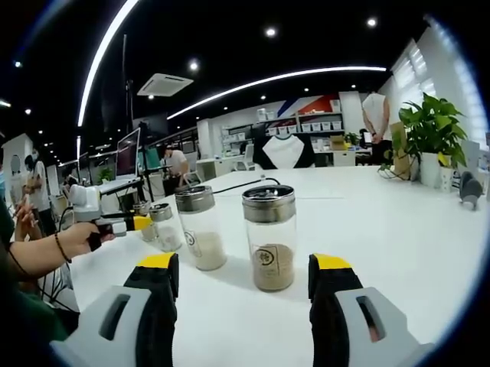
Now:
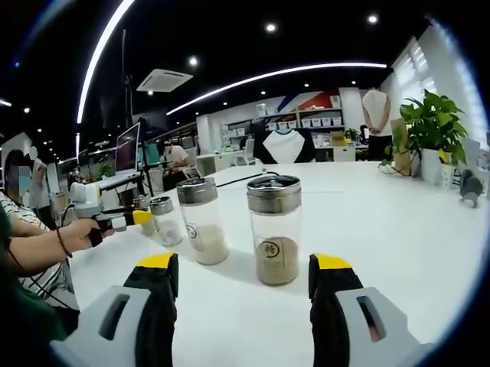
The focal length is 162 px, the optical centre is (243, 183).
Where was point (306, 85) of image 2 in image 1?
[306, 89]
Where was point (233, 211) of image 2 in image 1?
[232, 217]
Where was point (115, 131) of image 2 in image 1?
[115, 135]
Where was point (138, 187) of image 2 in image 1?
[139, 192]
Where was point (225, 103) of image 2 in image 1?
[225, 108]
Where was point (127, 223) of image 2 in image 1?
[127, 229]
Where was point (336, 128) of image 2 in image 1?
[336, 133]
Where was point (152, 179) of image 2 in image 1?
[153, 183]
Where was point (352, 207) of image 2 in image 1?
[350, 213]
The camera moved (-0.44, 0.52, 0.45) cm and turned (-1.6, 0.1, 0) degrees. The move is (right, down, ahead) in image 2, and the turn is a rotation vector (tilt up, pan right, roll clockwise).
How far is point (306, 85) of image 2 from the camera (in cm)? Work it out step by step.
Match in image 1: (306, 89)
Lens distortion: too large to triangulate
Depth ≈ 402.4 cm
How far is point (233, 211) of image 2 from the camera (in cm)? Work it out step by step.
Match in image 1: (232, 217)
Lens distortion: small
With the camera's turn undone = (232, 217) rotated by (1.6, -0.1, 0) degrees = (232, 212)
Shift in x = 232 - 233 = -1 px, too small to triangulate
Depth ≈ 40.8 cm
